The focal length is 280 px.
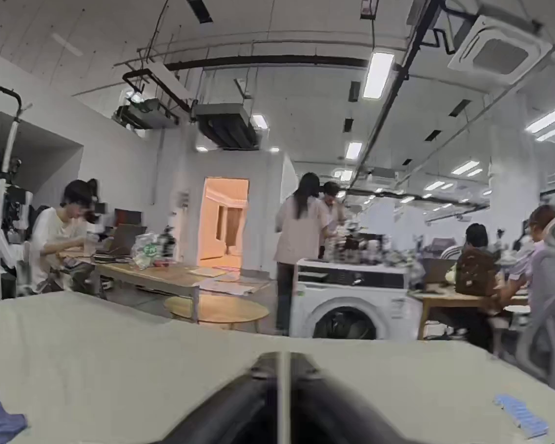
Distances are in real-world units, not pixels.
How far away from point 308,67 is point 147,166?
4.496m

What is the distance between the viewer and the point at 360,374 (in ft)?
2.354

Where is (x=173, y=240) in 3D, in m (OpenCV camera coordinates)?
(-1.537, 0.268, 3.917)

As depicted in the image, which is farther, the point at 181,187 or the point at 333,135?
the point at 333,135

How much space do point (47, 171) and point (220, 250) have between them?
4355 mm

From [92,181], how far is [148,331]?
11.223 ft

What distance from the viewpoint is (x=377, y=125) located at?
224.53 inches

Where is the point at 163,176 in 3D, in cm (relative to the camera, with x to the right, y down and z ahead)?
(-264.6, -106.7, 608.5)

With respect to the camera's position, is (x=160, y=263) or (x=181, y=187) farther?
(x=181, y=187)

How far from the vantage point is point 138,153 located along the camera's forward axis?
18.781 feet

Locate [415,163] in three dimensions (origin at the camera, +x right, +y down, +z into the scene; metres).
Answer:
(4.359, -1.906, 8.022)

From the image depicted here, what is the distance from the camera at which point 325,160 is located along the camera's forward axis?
326.75 inches

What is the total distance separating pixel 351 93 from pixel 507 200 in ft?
15.691

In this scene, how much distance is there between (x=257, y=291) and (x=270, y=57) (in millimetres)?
3874

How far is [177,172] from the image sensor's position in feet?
20.248

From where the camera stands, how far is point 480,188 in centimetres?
642.7

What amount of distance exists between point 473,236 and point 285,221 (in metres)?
1.670

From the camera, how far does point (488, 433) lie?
34.8cm

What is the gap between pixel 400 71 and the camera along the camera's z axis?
140.07 inches

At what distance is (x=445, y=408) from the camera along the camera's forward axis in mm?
483

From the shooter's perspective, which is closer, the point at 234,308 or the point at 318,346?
the point at 318,346

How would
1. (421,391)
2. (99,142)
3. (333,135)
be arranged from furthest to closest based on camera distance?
(333,135) > (99,142) > (421,391)

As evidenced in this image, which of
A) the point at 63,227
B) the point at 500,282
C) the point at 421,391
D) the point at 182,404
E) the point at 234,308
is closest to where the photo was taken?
the point at 182,404
